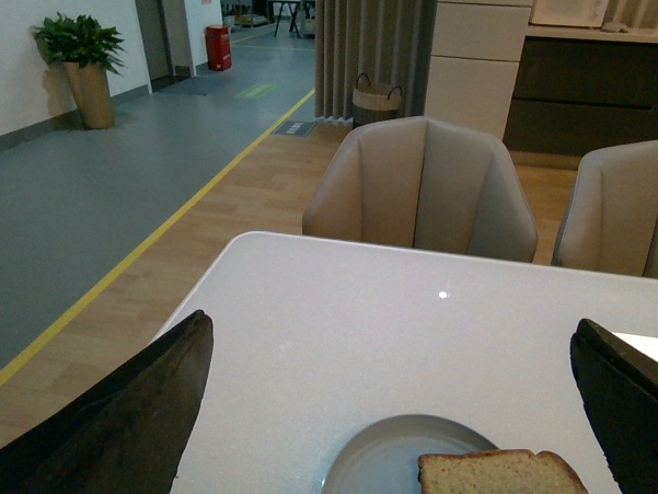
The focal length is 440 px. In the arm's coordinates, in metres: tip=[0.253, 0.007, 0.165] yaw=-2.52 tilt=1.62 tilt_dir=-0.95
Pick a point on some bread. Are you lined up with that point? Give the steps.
Bread: pixel (493, 471)
Spot straight below the gripper: below the image
Gap right in the image ≈ 0.138 m
Gap up in the image ≈ 0.184 m
Image right, in the arm's axes = (cos(yaw), sin(yaw)) = (cos(-2.52), sin(-2.52)) = (-0.813, -0.582)
Image up, in the arm's axes = (-sin(yaw), cos(yaw)) = (0.582, -0.813)
Move = gap right × image right + gap up × image up = 0.138 × (-0.813, -0.582) + 0.184 × (0.582, -0.813) = (-0.005, -0.230) m
Goal = tip + move = (0.253, 0.007) + (-0.005, -0.230) = (0.248, -0.223) m
Distance to move = √((-0.005)² + (-0.230)²) = 0.230 m
Lined up (within 0.02 m)? 0.230 ≥ 0.02, so no
